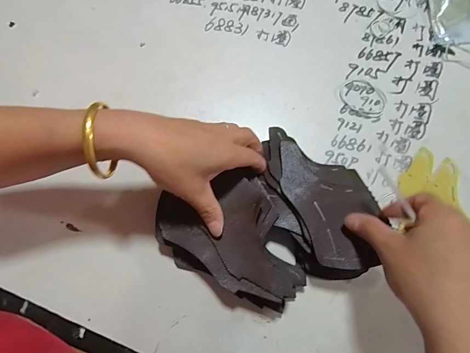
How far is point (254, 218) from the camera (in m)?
0.30
